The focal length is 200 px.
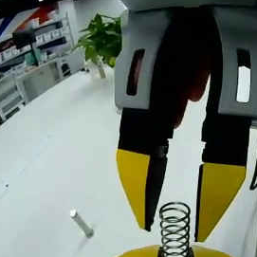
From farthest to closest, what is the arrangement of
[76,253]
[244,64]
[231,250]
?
[76,253] > [231,250] > [244,64]

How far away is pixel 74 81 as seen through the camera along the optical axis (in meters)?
1.238

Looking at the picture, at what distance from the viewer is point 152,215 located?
10.7 centimetres

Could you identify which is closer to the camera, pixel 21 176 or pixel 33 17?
pixel 21 176

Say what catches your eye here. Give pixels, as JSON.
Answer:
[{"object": "spring", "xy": [175, 239]}]

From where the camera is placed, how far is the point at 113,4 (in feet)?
18.915

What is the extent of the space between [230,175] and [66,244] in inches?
11.99

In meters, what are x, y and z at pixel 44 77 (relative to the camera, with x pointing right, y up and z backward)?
(-1.373, 0.834, -2.978)

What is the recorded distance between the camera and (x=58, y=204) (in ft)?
1.206

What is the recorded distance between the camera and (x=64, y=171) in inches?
17.82

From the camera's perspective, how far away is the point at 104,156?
1.494 ft

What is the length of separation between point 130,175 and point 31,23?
21.387ft

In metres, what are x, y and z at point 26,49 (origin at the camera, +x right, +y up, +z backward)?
(-2.956, 2.225, -4.834)

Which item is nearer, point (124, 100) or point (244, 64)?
point (244, 64)

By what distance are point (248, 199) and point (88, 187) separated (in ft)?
0.970

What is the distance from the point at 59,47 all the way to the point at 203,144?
21.456ft

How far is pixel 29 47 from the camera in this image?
486.3 centimetres

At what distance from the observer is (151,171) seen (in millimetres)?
100
